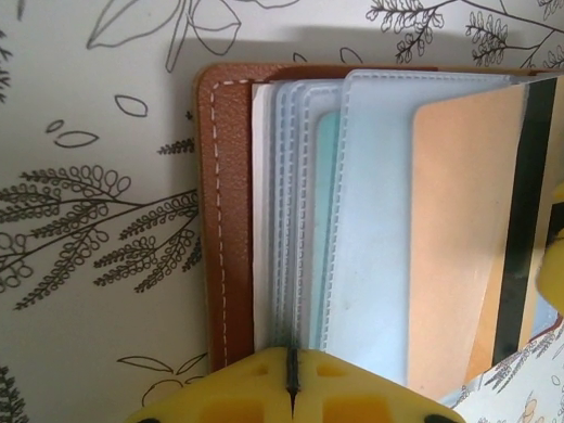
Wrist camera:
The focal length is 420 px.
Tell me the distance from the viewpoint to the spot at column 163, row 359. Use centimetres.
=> around 8.4 cm
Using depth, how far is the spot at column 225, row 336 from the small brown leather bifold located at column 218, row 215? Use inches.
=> around 1.0 in
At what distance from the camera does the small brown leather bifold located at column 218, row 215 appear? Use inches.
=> around 3.1 in
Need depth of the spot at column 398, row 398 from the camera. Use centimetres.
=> around 6.8 cm
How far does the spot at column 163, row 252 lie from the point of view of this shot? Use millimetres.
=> around 79 mm
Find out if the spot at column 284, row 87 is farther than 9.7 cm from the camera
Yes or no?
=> no
